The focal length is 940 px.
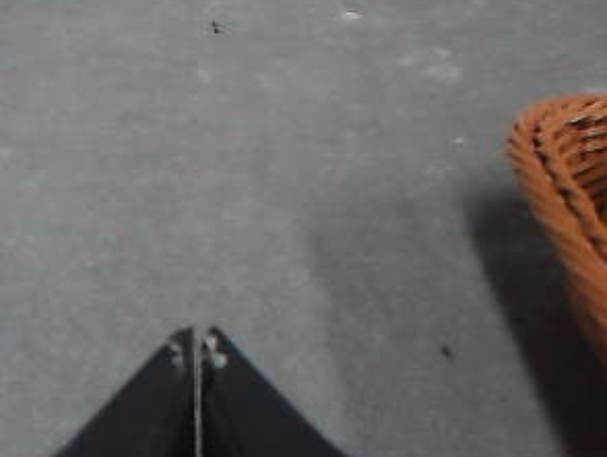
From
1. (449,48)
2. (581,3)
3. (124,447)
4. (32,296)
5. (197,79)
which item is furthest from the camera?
(581,3)

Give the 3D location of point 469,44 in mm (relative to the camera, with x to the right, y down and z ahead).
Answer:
(88, -99, 510)

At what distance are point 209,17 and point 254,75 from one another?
76mm

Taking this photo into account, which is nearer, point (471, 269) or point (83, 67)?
point (471, 269)

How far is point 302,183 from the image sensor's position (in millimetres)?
401

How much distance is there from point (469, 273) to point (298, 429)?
0.867ft

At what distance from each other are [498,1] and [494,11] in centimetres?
1.5

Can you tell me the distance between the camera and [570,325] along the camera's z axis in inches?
13.37

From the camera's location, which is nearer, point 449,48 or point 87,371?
point 87,371

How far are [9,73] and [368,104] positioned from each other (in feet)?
0.602

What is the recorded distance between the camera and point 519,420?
0.303 metres

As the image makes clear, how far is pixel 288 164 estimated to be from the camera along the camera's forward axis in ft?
1.346

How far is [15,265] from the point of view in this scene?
1.138 feet

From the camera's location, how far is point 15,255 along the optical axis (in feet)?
1.153

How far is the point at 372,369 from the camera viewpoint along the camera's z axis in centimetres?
31.7

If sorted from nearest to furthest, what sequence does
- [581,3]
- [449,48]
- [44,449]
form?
[44,449] → [449,48] → [581,3]

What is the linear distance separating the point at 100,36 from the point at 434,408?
29.9cm

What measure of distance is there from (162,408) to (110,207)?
0.925 feet

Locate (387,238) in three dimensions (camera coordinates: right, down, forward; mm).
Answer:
(32, 4, 372)

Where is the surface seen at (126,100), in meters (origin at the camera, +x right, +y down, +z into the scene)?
(-0.086, -0.063, 0.449)

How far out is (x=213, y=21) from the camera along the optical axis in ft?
1.720

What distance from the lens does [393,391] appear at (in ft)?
1.015

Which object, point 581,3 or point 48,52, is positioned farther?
point 581,3
